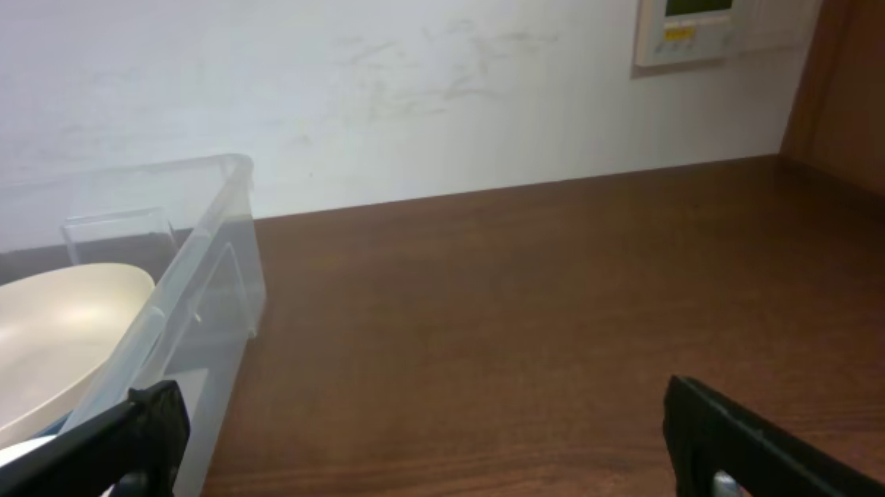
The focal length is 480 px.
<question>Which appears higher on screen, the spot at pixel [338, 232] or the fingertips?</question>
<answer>The spot at pixel [338, 232]</answer>
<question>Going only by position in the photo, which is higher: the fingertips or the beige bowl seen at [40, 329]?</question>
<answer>The beige bowl seen at [40, 329]</answer>
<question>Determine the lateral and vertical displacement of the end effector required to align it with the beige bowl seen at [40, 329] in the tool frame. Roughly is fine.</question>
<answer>Left: 12 in; down: 6 in</answer>
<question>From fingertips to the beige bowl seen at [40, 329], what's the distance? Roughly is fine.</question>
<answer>Roughly 16 in</answer>
